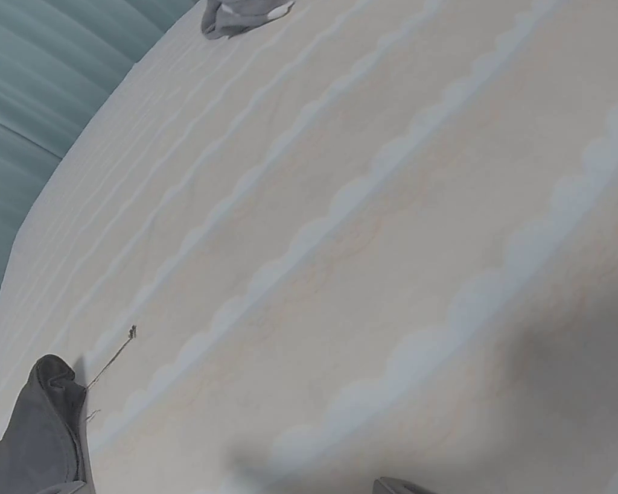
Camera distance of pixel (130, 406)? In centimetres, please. 15.3 cm
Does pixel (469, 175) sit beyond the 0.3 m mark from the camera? No
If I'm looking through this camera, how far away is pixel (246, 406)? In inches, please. 4.8 in
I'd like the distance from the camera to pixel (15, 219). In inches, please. 49.1 in
